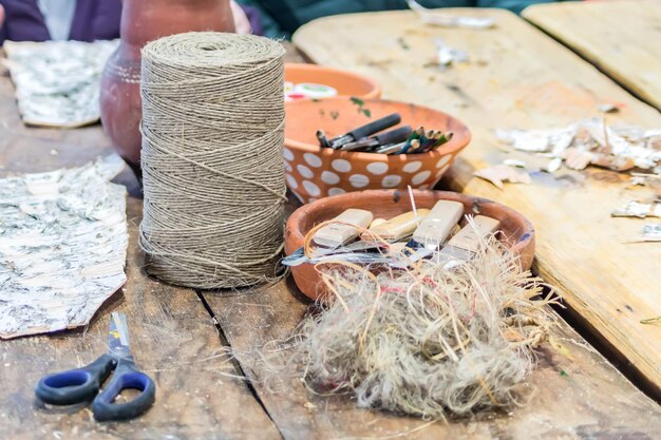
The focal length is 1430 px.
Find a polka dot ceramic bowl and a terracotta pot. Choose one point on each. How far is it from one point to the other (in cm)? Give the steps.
Polka dot ceramic bowl: at (361, 167), depth ≈ 136.0 cm
Terracotta pot: at (391, 209), depth ≈ 133.9 cm
Gap in the image plane ≈ 4.9 cm
Depth gap = 136.0 - 133.9 = 2.1 cm
Distance = sqrt(gap in the image plane^2 + depth gap^2) = sqrt(4.9^2 + 2.1^2) = 5.3 cm
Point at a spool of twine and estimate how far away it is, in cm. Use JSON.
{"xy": [213, 158], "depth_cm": 123.6}
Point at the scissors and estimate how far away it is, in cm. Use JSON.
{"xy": [96, 377], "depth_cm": 110.8}
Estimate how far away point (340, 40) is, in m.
1.97
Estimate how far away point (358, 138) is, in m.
1.39
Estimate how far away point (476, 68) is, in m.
1.85
